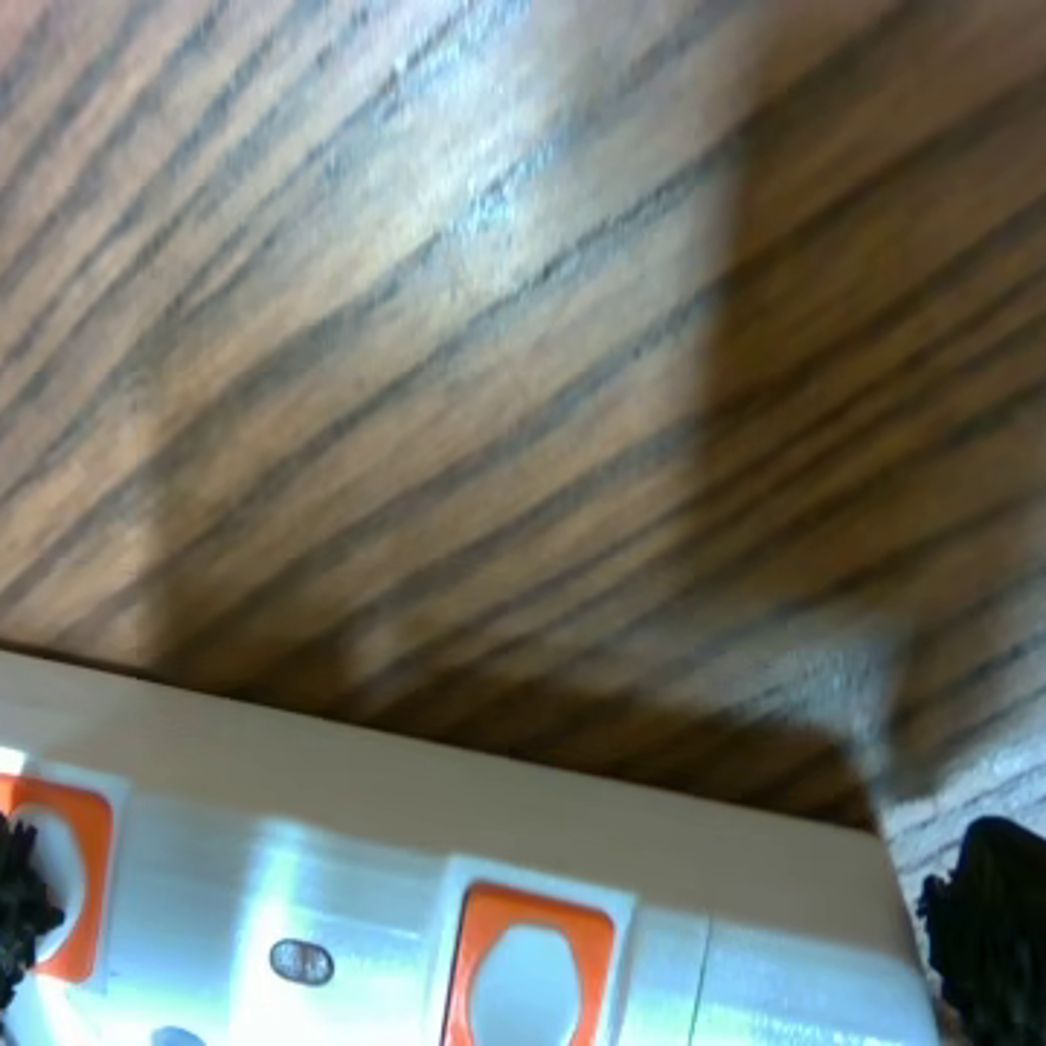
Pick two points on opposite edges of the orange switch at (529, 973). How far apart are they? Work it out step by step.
Actual span ≈ 1.5 cm
Edge pixels: (454, 962), (606, 985)
Apparent span = √((606 − 454)² + (985 − 962)²) = 154 px
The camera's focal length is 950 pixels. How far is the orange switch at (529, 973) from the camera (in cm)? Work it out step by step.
Distance from the camera = focal length × actual span ÷ apparent span = 950 × 1.5 ÷ 154 = 9.3 cm
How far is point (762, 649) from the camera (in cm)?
10.2
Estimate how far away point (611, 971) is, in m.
0.091
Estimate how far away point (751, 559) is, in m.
0.098
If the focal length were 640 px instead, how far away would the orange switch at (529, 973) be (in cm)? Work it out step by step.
Distance from the camera = focal length × actual span ÷ apparent span = 640 × 1.5 ÷ 154 = 6.2 cm
